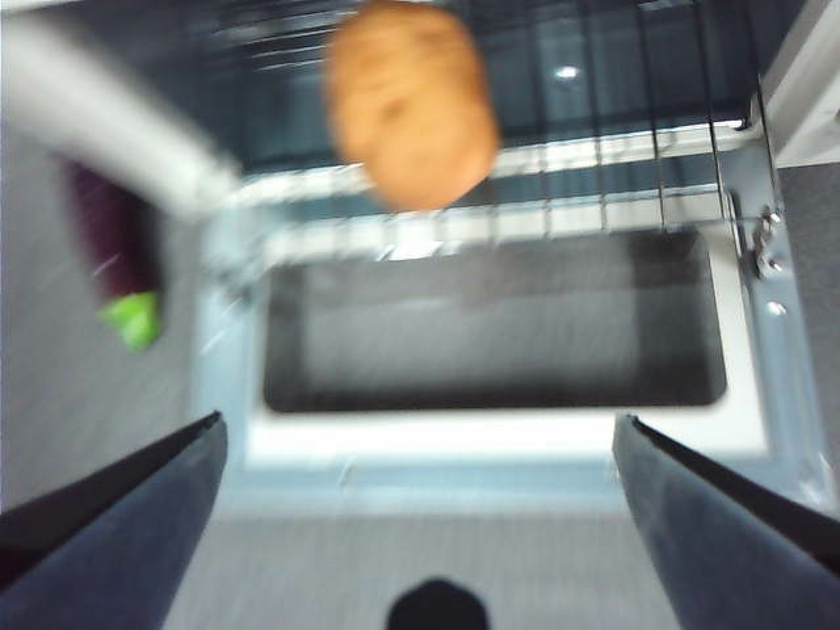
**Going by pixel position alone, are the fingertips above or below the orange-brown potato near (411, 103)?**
The fingertips appear below the orange-brown potato near (411, 103) in the photo.

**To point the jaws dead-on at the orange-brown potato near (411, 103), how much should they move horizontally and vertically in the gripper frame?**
It's 0.6 cm to the left and 6.6 cm up.

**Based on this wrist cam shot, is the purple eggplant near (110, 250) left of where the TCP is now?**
Yep

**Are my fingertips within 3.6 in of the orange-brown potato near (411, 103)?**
Nope

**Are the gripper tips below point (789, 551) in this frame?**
Nope.

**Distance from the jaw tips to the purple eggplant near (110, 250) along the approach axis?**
21.2 cm along the approach axis.

